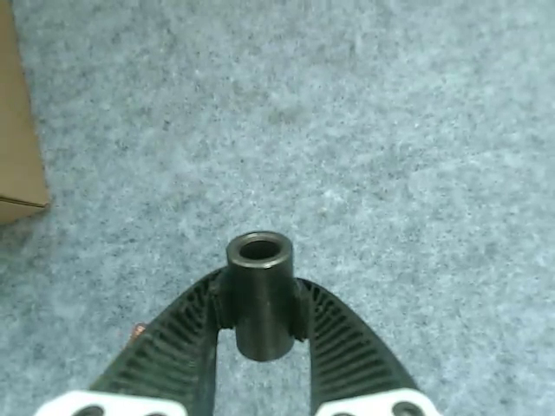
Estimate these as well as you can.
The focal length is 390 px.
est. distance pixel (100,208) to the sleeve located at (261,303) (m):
0.11
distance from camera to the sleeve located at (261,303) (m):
0.11
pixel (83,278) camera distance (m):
0.18
